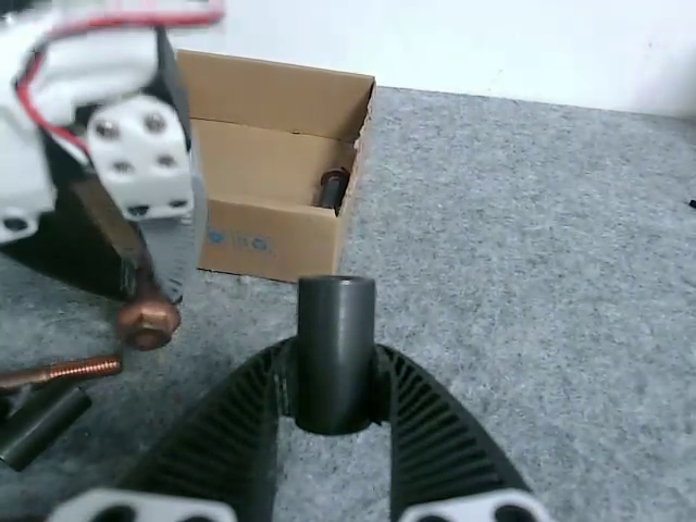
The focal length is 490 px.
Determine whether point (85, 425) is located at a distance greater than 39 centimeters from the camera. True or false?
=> False
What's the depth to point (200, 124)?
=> Roughly 36.1 centimeters
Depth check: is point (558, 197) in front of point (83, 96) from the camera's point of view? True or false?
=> False
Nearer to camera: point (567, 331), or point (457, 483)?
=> Point (457, 483)
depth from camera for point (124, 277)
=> Roughly 16.8 centimeters
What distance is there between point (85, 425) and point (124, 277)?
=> Roughly 7.6 centimeters
